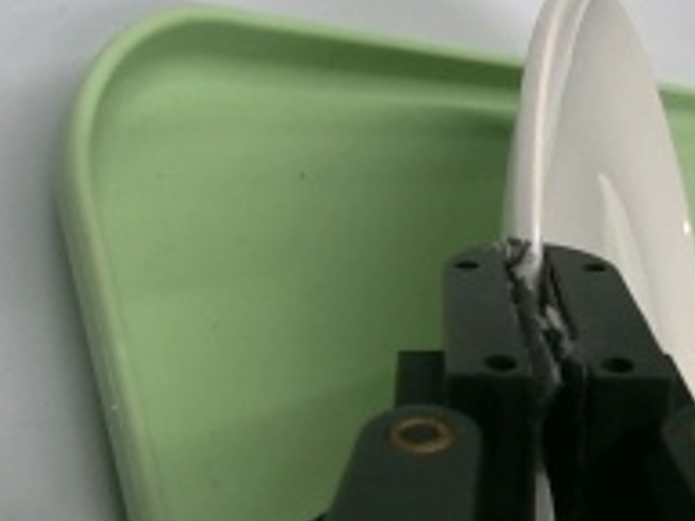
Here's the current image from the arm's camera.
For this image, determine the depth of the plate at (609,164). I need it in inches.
8.8 inches
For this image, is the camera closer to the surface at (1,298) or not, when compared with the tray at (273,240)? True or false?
True
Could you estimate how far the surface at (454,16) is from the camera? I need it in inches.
9.0 inches
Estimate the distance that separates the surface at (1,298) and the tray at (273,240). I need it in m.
0.054 metres
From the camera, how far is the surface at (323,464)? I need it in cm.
16.1 centimetres
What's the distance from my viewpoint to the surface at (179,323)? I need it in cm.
14.6 centimetres
